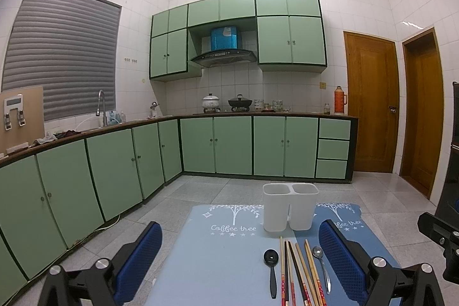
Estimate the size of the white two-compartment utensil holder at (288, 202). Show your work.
Real size ≈ 13.4 cm
Opposite edges: (290, 182), (291, 228)
Size in pixels = √((291 − 290)² + (228 − 182)²) = 46 px
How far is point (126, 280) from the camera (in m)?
0.065
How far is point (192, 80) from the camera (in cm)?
269.3
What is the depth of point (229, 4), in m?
1.825
